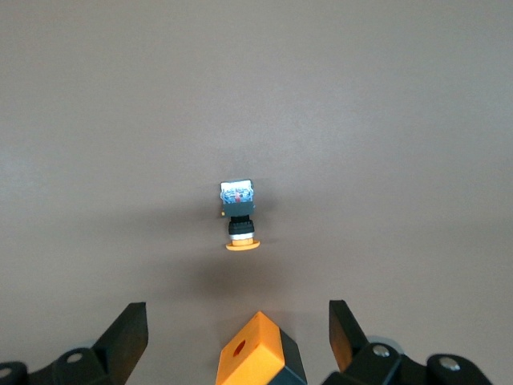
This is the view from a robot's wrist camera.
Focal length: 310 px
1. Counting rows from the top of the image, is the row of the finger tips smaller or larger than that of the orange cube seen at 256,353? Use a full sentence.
The row number is smaller for the finger tips.
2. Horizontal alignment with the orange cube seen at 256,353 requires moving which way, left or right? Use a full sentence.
In the photo, the orange cube seen at 256,353 is found to the right of the gripper.
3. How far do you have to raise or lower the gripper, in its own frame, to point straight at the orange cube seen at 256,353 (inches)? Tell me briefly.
The gripper should go 4 in down.
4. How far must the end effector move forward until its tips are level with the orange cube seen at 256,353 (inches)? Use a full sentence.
Projected onto the approach axis, the distance from the fingertips to the orange cube seen at 256,353 comes to 5 in.
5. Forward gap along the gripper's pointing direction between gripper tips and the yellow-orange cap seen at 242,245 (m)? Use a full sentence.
Ignoring sideways offset, the yellow-orange cap seen at 242,245 is ahead of the fingertips along the tool axis by 0.18 m.
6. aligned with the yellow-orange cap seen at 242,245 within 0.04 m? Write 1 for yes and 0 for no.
1
